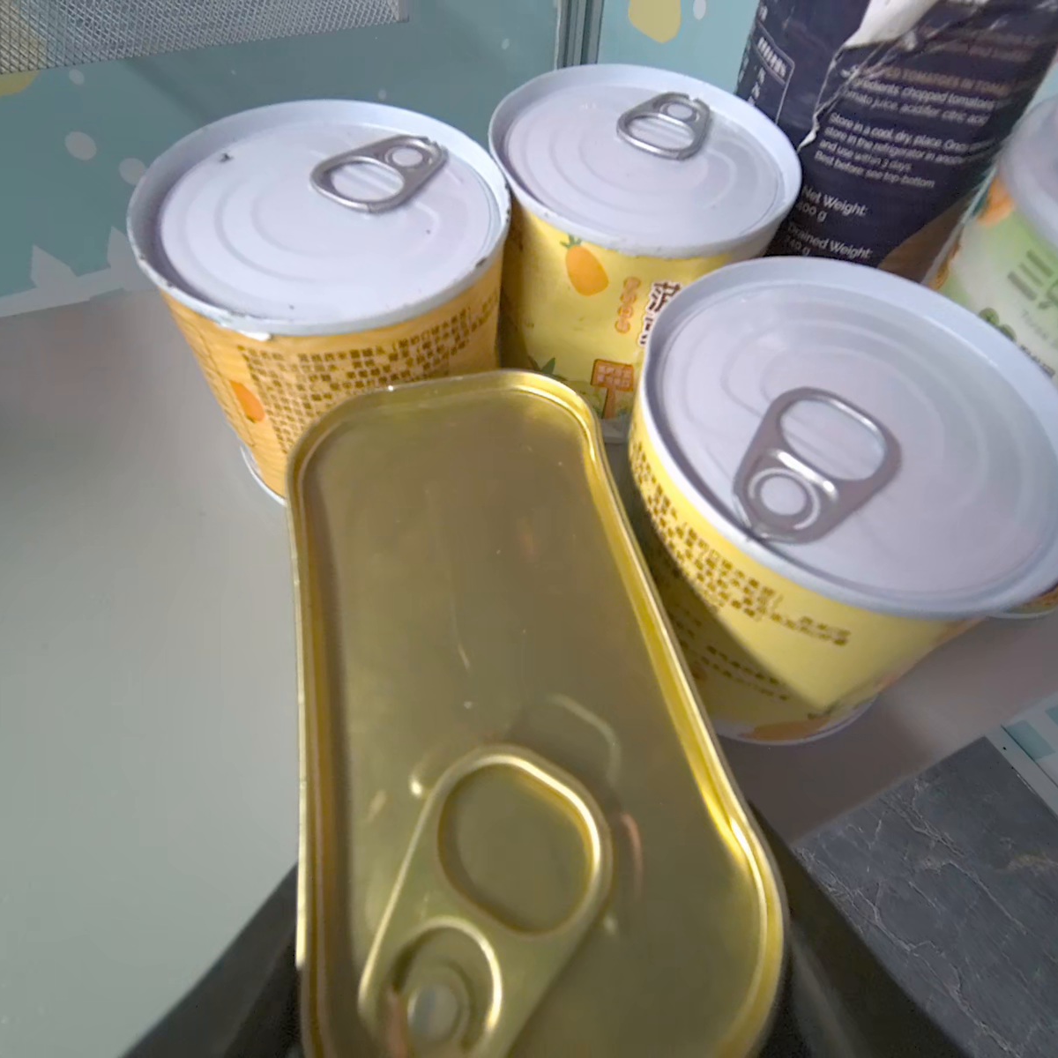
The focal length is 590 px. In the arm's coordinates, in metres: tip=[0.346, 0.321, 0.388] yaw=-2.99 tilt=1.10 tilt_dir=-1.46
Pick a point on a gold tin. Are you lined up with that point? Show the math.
Gold tin: pixel (541, 901)
Going straight down, the gripper lands at: (541, 844)
Offset right in the image ≈ -0.002 m
Offset up in the image ≈ -0.009 m
Image right, in the arm's axes = (cos(yaw), sin(yaw)) = (cos(-2.99), sin(-2.99)) = (-0.989, -0.151)
Image up, in the arm's axes = (-sin(yaw), cos(yaw)) = (0.151, -0.989)
Move = offset right × image right + offset up × image up = -0.002 × (-0.989, -0.151) + (-0.009) × (0.151, -0.989) = (0.001, 0.009) m
Goal = tip + move = (0.346, 0.321) + (0.001, 0.009) = (0.347, 0.330) m
Length of the move = √(0.001² + 0.009²) = 0.009 m
Lined up (within 0.02 m)? 0.009 < 0.02, so yes
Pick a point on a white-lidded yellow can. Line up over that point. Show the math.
White-lidded yellow can: pixel (647, 167)
Going straight down, the gripper lands at: (541, 844)
Offset right in the image ≈ 0.021 m
Offset up in the image ≈ 0.129 m
Image right, in the arm's axes = (cos(yaw), sin(yaw)) = (cos(-2.99), sin(-2.99)) = (-0.989, -0.151)
Image up, in the arm's axes = (-sin(yaw), cos(yaw)) = (0.151, -0.989)
Move = offset right × image right + offset up × image up = 0.021 × (-0.989, -0.151) + 0.129 × (0.151, -0.989) = (-0.001, -0.131) m
Goal = tip + move = (0.346, 0.321) + (-0.001, -0.131) = (0.345, 0.190) m
Length of the move = √((-0.001)² + (-0.131)²) = 0.131 m
Lined up to begin with (within 0.02 m)? 0.131 ≥ 0.02, so no
